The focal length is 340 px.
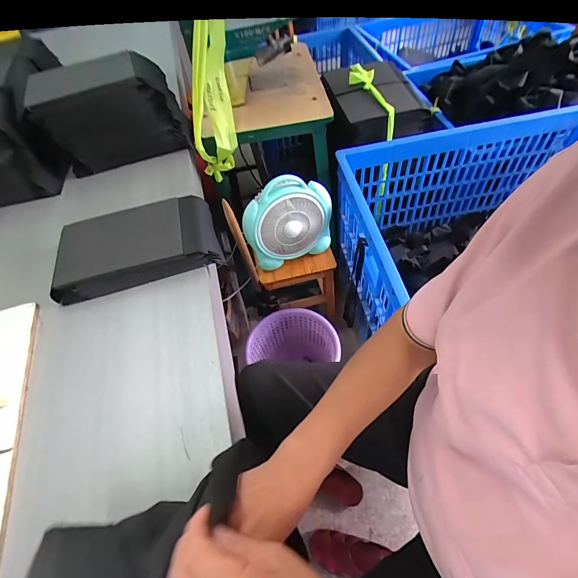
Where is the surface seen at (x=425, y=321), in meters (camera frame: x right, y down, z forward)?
(0.146, 0.035, 0.364)

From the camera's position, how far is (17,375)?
51.2 cm

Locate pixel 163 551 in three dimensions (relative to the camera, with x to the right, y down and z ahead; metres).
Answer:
(-0.104, 0.217, 0.281)

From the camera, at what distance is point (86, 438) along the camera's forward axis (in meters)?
0.459

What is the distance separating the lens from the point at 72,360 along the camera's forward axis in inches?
20.92

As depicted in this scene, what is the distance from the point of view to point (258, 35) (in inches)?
34.01

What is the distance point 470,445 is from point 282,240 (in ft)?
2.244

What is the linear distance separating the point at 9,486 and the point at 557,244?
0.626 meters

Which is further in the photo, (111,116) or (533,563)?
(111,116)

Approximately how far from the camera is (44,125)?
2.260 feet

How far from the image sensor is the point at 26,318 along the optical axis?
0.569 metres

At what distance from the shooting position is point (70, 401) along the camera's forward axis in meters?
0.493

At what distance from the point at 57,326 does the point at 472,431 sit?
60.7 cm

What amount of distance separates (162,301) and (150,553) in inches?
14.59

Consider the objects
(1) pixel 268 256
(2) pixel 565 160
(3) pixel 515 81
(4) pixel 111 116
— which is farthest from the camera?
(3) pixel 515 81

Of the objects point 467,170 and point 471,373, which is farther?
point 467,170

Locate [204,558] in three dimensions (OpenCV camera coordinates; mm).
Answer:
(-60, 193, 244)

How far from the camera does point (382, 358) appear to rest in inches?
15.65

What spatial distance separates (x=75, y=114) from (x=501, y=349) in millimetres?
830

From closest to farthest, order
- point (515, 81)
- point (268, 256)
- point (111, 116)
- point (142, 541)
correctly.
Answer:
point (142, 541), point (111, 116), point (268, 256), point (515, 81)

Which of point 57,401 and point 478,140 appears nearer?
point 57,401

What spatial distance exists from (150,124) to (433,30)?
195.4 cm

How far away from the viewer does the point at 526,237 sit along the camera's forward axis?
0.233 meters
